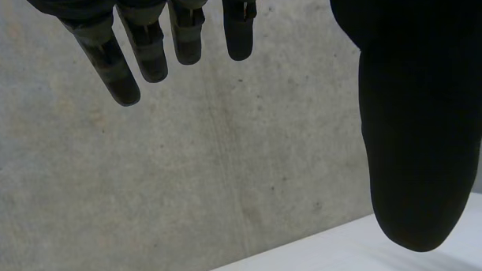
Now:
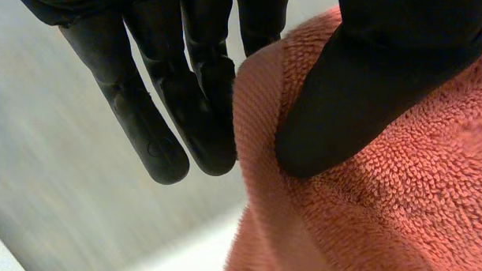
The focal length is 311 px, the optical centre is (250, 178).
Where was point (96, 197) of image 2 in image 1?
[63, 257]
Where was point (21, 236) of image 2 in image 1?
out of view
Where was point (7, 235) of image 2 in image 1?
out of view
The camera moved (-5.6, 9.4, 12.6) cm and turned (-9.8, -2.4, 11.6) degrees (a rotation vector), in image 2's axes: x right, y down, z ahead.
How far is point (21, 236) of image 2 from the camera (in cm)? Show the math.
Same point in image 1: out of view, so can't triangulate
Depth by eye: about 55.1 cm
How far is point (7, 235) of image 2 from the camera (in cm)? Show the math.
Same point in image 1: out of view, so can't triangulate
Depth by eye: about 54.3 cm
